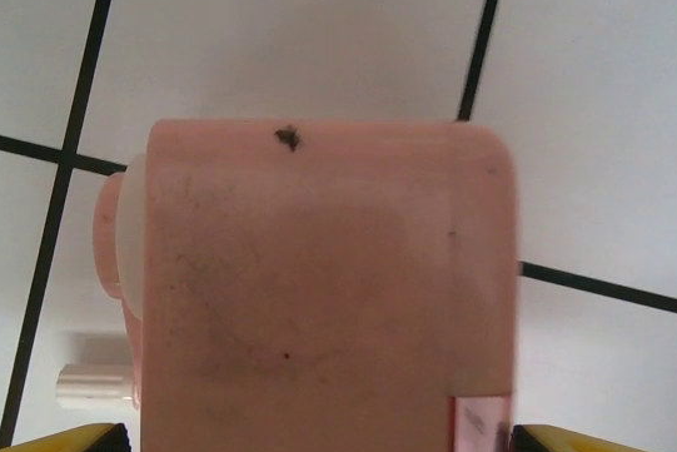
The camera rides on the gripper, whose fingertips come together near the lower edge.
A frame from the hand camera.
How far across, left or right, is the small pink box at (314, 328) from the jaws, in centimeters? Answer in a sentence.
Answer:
The lateral offset of the small pink box from the gripper fingertips is 0.1 centimetres left.
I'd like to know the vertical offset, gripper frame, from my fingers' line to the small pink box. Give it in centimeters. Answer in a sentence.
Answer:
Looking through the wrist camera, the vertical separation between the gripper's forward line and the small pink box is 2.9 centimetres up.
